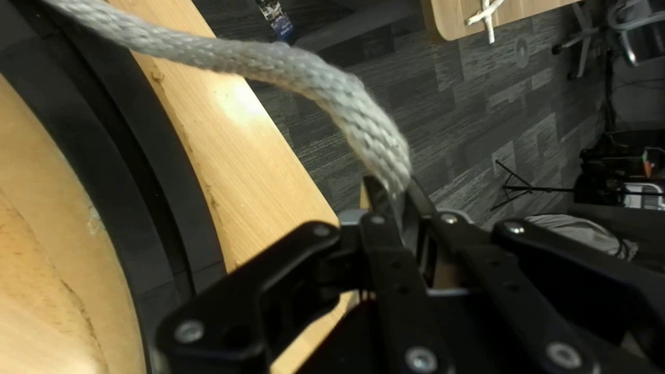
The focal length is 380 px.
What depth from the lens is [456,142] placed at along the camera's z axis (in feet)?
6.94

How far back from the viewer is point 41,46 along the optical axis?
8.21 inches

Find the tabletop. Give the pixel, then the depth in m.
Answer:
(239,171), 0.373 m

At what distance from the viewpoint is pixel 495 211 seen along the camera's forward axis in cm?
243.8

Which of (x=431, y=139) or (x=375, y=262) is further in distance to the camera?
(x=431, y=139)

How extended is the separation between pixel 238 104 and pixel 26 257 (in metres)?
0.21

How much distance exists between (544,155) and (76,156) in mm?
3187

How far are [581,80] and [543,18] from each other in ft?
2.90

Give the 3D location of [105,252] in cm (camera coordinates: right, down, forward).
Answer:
(-15.3, 4.2, 25.5)

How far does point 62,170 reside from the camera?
0.23m

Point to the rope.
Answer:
(291, 64)

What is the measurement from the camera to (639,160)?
2.89 m

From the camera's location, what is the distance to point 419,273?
9.4cm

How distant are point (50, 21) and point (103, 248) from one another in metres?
0.14

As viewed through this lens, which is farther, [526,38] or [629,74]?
[629,74]

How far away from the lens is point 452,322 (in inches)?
3.38

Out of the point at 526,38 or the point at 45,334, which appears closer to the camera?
the point at 45,334

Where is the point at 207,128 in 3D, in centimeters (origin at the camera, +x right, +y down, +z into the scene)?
(-11.7, -5.6, 35.1)

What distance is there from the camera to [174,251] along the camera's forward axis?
269mm
